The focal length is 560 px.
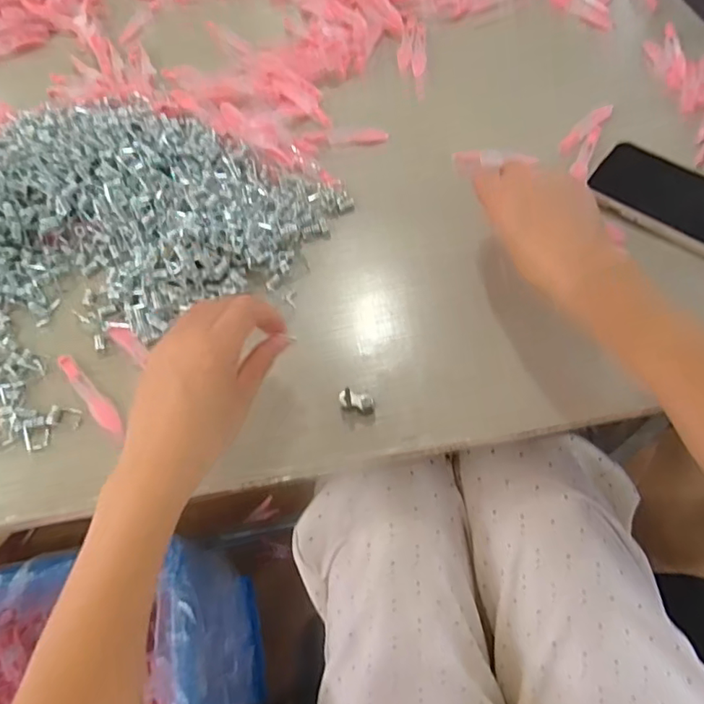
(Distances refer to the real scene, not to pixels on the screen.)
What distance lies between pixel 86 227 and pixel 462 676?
1.506 feet

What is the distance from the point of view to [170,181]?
471mm

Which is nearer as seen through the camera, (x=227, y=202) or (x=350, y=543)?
(x=350, y=543)

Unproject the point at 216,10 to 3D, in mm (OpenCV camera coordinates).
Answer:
(-151, -384, 626)

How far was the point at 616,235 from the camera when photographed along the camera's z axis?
0.422 meters

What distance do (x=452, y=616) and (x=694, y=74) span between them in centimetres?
51.7

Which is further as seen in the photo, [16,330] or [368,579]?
[16,330]

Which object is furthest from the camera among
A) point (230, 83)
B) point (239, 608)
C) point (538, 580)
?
point (239, 608)

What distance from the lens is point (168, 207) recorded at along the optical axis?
0.462 m

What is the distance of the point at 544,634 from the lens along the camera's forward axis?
0.401 metres

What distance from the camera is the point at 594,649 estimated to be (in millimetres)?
387

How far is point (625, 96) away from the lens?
1.636ft

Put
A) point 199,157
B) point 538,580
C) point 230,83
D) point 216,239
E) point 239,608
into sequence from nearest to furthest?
point 538,580 → point 216,239 → point 199,157 → point 230,83 → point 239,608

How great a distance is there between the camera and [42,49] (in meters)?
0.617

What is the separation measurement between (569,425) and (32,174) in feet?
1.527

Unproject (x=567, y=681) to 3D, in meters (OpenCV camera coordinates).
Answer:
(0.155, 0.236, 0.398)

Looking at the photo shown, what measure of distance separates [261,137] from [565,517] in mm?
404

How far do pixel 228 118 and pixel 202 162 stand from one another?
2.40 inches

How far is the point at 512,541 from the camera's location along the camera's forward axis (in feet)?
1.326

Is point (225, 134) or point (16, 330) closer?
point (16, 330)

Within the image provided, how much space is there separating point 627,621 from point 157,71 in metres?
0.646

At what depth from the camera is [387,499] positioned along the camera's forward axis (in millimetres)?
405

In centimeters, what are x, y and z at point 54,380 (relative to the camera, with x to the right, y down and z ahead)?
(-22.1, 2.1, 42.7)
